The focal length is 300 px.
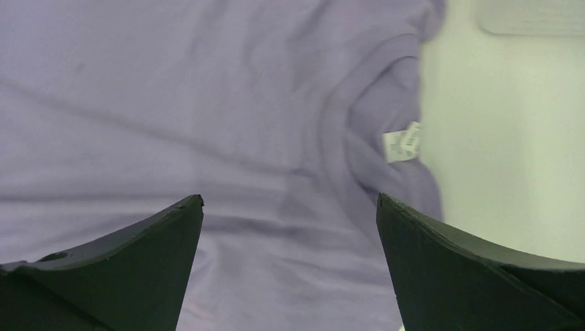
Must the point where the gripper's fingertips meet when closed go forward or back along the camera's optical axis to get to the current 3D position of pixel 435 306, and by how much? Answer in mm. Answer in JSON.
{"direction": "back", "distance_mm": 60}

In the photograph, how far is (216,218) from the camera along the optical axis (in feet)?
0.811

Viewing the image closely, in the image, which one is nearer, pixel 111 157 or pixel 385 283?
pixel 385 283

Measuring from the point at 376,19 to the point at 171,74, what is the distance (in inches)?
7.39

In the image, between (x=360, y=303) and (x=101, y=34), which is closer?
(x=360, y=303)

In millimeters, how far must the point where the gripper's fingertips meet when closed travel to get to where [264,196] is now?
99

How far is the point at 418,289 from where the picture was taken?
0.329 feet

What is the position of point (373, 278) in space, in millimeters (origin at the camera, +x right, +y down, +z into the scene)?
(64, 87, 231)

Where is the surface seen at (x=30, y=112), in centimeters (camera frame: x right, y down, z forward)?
(-24.2, -5.0, 27.4)

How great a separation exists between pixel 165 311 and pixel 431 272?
92 millimetres

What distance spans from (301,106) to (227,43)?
89 mm

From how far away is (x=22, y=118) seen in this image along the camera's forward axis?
0.274m

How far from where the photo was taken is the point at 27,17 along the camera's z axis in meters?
0.287

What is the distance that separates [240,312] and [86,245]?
0.585ft

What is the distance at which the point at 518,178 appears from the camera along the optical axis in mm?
232

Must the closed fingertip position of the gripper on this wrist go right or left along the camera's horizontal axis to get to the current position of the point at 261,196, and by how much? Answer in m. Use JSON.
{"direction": "left", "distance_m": 0.023}

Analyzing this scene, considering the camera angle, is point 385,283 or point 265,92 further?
point 265,92

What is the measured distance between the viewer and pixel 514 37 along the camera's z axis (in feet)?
0.806

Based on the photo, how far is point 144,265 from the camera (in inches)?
3.58

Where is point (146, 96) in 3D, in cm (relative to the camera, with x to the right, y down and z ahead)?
(-13.0, -6.4, 26.7)

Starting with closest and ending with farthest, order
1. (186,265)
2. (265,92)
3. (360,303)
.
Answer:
(186,265) → (360,303) → (265,92)

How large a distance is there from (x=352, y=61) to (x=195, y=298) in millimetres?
237

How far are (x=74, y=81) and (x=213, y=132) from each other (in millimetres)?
145

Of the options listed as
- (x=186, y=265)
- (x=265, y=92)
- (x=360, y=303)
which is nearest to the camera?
(x=186, y=265)

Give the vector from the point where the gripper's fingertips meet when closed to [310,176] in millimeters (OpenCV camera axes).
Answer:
(17, -9, 96)

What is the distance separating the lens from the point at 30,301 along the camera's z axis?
0.053 metres

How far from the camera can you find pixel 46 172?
266 mm
